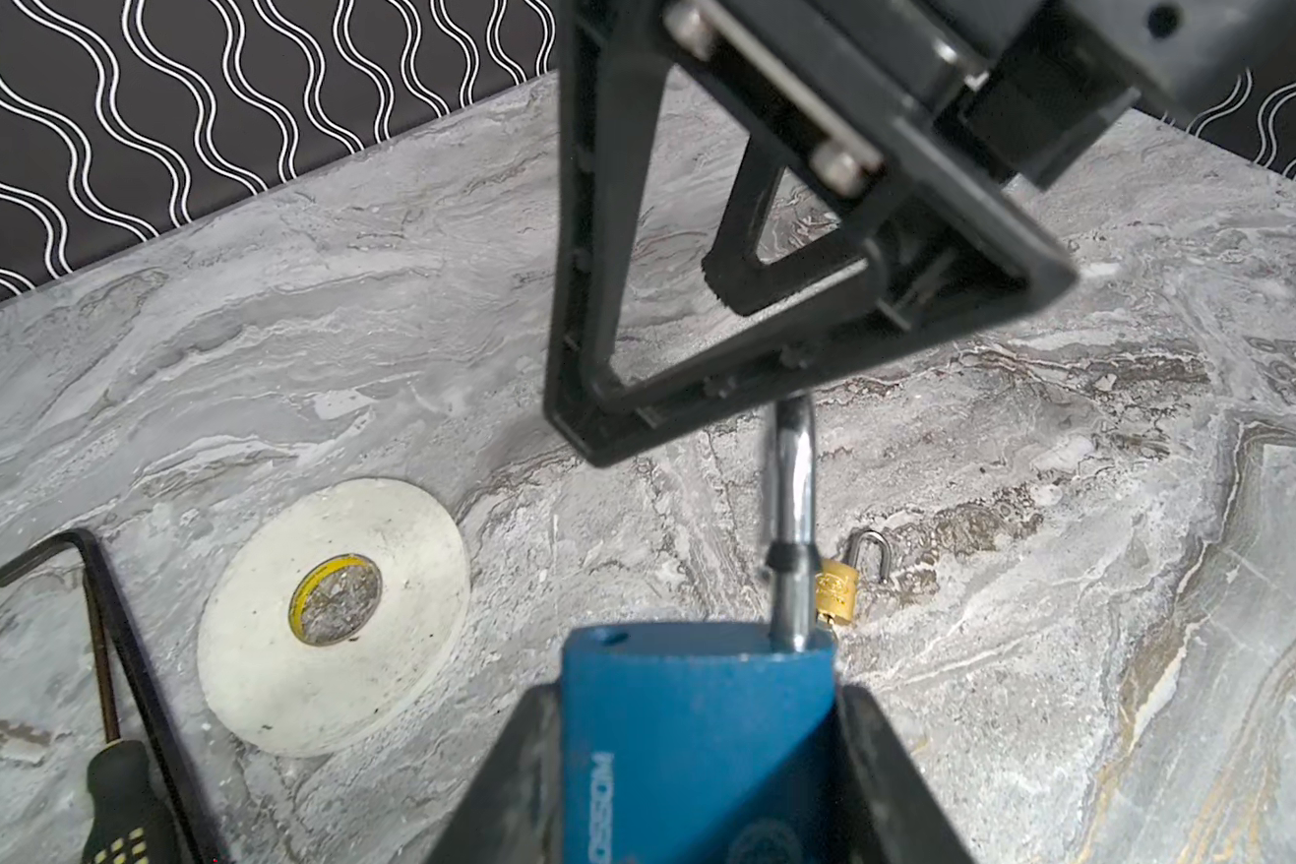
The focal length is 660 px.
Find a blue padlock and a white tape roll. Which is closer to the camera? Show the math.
Blue padlock: at (698, 717), depth ≈ 8.4 cm
White tape roll: at (298, 697), depth ≈ 28.5 cm
Comparison: 8.4 < 28.5
Closer to the camera: blue padlock
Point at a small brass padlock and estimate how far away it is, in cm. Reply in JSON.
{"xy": [835, 610], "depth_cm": 30.7}
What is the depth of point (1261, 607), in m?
0.32
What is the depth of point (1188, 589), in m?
0.32
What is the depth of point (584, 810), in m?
0.08
